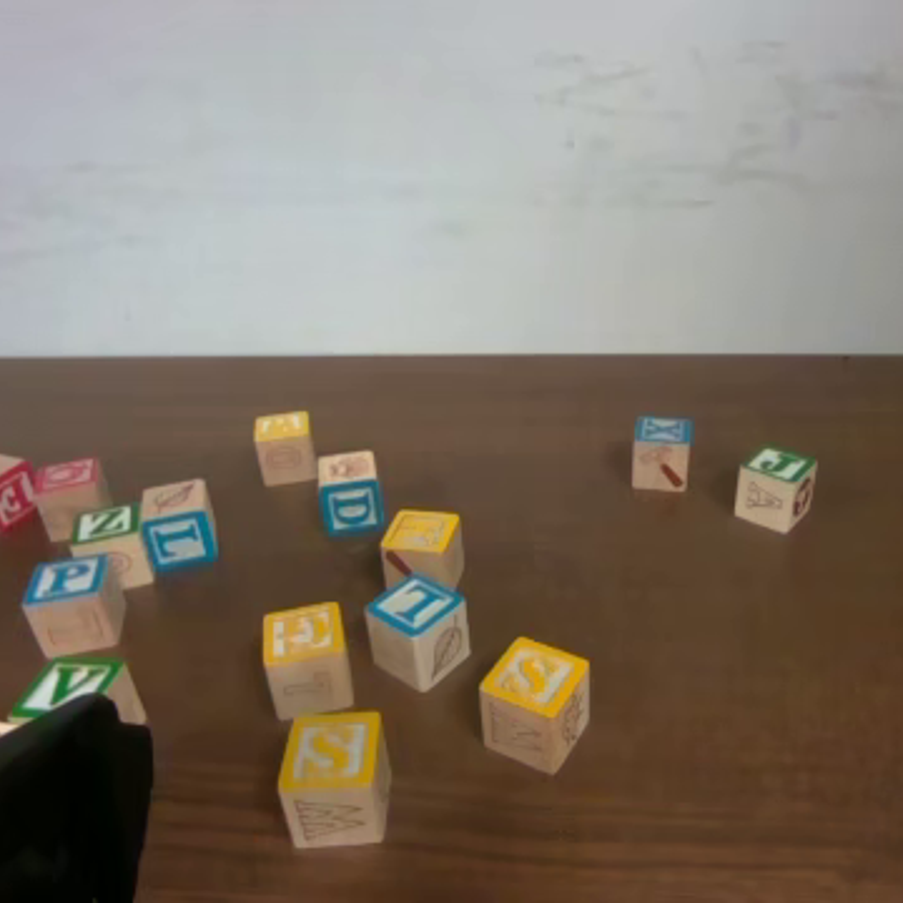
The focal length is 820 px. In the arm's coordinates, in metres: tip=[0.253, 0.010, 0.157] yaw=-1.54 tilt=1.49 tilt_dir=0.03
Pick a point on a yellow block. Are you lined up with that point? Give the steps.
Yellow block: at (538, 675)
Spot straight below the gripper: below the image
Offset right in the image ≈ -0.002 m
Offset up in the image ≈ 0.150 m
Image right, in the arm's axes = (cos(yaw), sin(yaw)) = (cos(-1.54), sin(-1.54)) = (0.031, -1.000)
Image up, in the arm's axes = (-sin(yaw), cos(yaw)) = (1.000, 0.031)
Move = offset right × image right + offset up × image up = -0.002 × (0.031, -1.000) + 0.150 × (1.000, 0.031) = (0.150, 0.007) m
New position = tip + move = (0.253, 0.010) + (0.150, 0.007) = (0.403, 0.017) m
Length of the move = √(0.150² + 0.007²) = 0.150 m
Lined up (within 0.02 m)? 0.150 ≥ 0.02, so no
